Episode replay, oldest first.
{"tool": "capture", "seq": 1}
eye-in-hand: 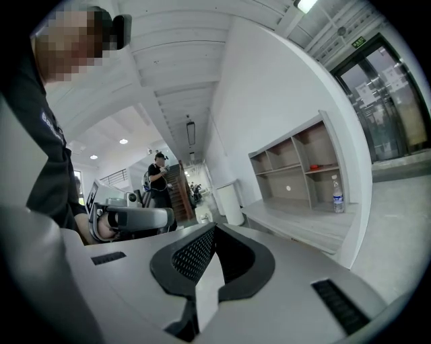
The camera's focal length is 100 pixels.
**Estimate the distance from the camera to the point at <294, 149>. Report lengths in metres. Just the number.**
0.713

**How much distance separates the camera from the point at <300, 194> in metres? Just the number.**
0.752

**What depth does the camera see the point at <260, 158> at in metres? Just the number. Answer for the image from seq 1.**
1.177

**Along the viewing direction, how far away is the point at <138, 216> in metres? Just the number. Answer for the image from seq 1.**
0.099

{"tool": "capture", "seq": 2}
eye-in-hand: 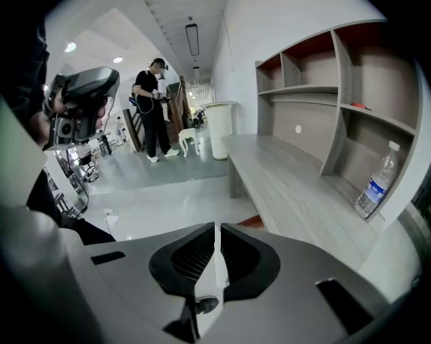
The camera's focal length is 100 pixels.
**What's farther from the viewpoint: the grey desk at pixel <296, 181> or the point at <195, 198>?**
point at <195, 198>

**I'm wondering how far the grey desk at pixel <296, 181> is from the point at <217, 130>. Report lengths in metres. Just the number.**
1.113

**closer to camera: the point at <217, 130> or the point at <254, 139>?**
point at <254, 139>

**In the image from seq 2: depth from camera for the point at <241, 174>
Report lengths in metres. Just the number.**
0.369

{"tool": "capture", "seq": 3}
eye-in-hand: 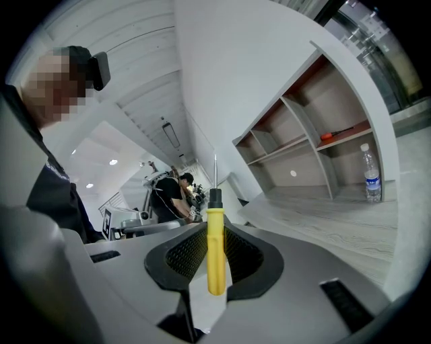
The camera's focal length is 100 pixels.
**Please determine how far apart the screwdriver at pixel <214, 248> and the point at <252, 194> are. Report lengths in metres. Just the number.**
1.527

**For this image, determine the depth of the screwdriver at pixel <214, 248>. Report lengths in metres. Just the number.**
0.095

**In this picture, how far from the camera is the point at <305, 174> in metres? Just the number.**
0.543

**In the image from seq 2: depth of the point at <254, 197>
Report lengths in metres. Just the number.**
0.270

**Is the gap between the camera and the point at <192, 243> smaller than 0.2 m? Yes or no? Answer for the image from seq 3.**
Yes

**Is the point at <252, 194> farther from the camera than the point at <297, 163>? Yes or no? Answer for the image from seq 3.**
Yes

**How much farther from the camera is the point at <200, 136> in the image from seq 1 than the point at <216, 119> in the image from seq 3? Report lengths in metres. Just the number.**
2.141

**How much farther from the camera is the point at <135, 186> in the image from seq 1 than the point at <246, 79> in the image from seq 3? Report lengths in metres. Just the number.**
2.070

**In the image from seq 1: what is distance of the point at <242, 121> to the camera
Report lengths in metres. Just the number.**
1.283

